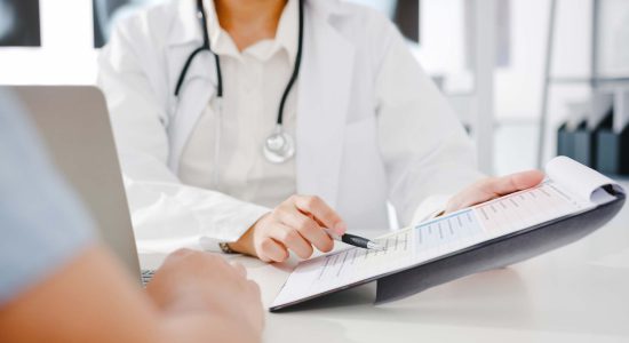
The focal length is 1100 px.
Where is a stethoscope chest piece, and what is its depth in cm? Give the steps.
Position in the image: (279, 146)
Opposite edges: (276, 162), (280, 125)
Size in the image = sqrt((280 - 276)**2 + (162 - 125)**2) = 37 px
Actual size ~ 6.1 cm
Distance = focal length * actual size / size in the image = 1100 * 6.1 / 37 = 181.4 cm
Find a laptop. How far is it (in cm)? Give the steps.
Position in the image: (85, 159)
Opposite edges: (50, 86), (144, 282)
Size in the image = sqrt((144 - 50)**2 + (282 - 86)**2) = 217 px
Actual size ~ 20.6 cm
Distance = focal length * actual size / size in the image = 1100 * 20.6 / 217 = 104.4 cm
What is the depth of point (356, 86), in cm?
185.6
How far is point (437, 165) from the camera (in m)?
1.710
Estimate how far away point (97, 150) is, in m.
1.050
